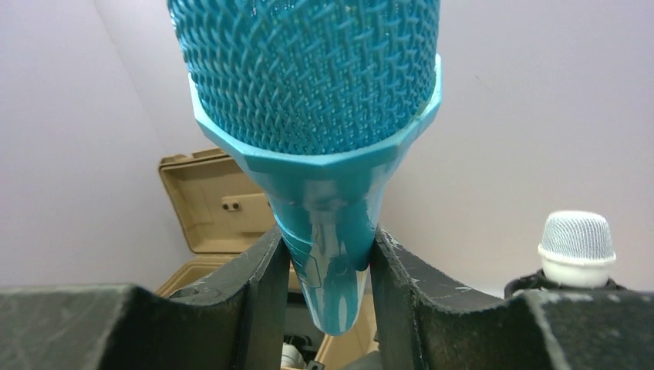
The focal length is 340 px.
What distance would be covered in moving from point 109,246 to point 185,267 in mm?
165

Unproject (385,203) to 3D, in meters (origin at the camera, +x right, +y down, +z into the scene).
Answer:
(0.104, 0.027, 0.673)

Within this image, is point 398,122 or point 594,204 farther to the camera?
point 594,204

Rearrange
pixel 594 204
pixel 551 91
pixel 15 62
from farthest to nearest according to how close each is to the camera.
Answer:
1. pixel 15 62
2. pixel 594 204
3. pixel 551 91

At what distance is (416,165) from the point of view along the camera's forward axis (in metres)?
0.610

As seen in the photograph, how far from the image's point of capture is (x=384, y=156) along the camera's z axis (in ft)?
0.228

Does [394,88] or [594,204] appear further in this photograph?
[594,204]

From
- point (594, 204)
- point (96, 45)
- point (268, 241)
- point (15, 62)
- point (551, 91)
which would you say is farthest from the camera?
point (96, 45)

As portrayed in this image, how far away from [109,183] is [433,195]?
0.693 metres

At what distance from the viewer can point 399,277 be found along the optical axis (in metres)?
0.085

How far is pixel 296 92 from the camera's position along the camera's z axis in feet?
0.190

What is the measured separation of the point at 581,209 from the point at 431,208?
0.240m

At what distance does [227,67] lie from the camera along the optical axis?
57 millimetres

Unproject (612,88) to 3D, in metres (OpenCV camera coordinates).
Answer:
(0.384, -0.139, 0.454)

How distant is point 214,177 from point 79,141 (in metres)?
0.286

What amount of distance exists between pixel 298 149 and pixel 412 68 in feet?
0.087

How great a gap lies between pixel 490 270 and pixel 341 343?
1.120 feet

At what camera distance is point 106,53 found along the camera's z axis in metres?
0.741

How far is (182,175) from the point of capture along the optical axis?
743 millimetres

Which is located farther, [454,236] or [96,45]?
[96,45]

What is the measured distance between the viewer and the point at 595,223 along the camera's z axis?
0.241 metres

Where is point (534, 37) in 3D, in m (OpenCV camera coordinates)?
(0.279, -0.211, 0.459)

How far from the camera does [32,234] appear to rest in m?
0.611
